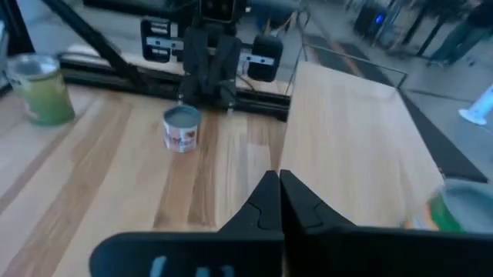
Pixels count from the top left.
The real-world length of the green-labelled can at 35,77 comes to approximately 114 millimeters.
